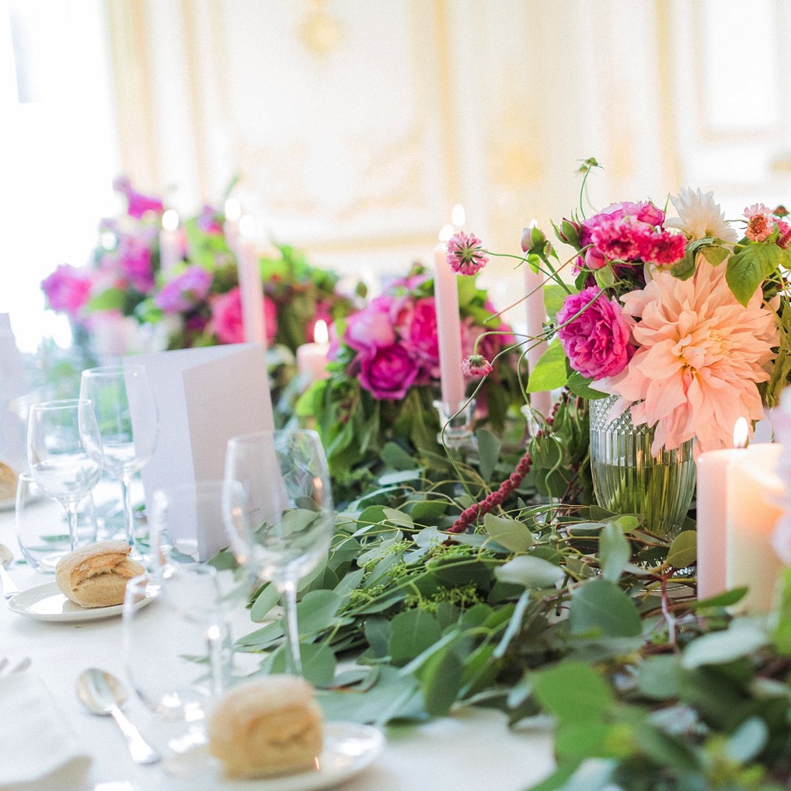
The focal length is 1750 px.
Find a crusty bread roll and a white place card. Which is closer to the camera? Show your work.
Crusty bread roll: at (266, 727), depth ≈ 117.6 cm
White place card: at (200, 417), depth ≈ 166.5 cm
Compare the depths: 117.6 < 166.5
Answer: crusty bread roll
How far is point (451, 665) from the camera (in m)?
1.247
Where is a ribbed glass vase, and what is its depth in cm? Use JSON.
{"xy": [638, 471], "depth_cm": 152.7}
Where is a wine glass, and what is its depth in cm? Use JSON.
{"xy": [280, 513], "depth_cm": 125.0}
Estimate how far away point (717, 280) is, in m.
1.489
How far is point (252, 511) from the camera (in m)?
1.234
